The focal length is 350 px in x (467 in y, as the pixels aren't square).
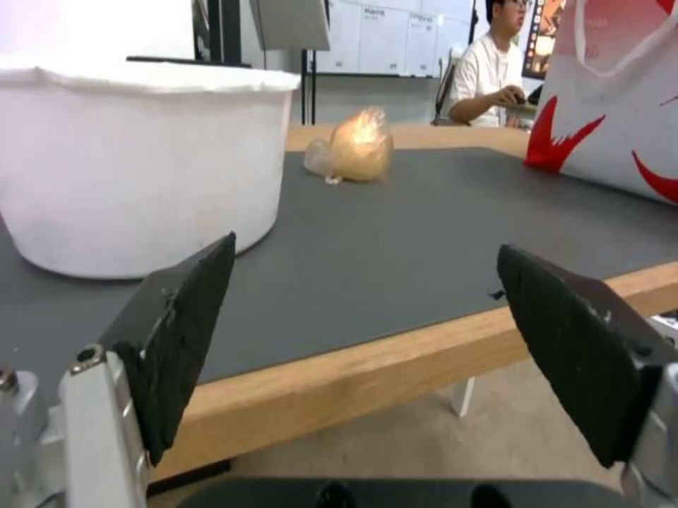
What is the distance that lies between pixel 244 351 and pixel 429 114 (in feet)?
11.54

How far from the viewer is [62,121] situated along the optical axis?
0.547 ft

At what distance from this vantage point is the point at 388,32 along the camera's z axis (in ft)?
9.48

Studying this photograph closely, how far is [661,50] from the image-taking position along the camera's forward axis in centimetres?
37.1

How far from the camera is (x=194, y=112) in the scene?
184mm

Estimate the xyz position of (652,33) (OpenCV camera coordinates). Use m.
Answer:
(0.346, -0.183, 0.374)

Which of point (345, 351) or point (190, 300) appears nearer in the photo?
point (190, 300)

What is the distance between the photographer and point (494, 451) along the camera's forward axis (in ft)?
3.83

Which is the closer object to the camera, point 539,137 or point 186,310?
point 186,310

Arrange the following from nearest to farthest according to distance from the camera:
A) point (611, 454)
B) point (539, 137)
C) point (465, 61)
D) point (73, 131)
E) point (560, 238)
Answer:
point (611, 454)
point (73, 131)
point (560, 238)
point (539, 137)
point (465, 61)

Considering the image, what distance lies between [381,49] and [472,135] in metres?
2.37

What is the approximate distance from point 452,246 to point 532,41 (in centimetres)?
153.9

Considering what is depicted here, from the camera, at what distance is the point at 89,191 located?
7.24 inches

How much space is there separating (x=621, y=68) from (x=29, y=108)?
21.99 inches

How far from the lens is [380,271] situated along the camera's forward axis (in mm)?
253

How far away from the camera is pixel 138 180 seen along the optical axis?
18.7cm

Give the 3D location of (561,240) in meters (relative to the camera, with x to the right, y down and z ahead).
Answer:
(0.208, -0.011, 0.318)
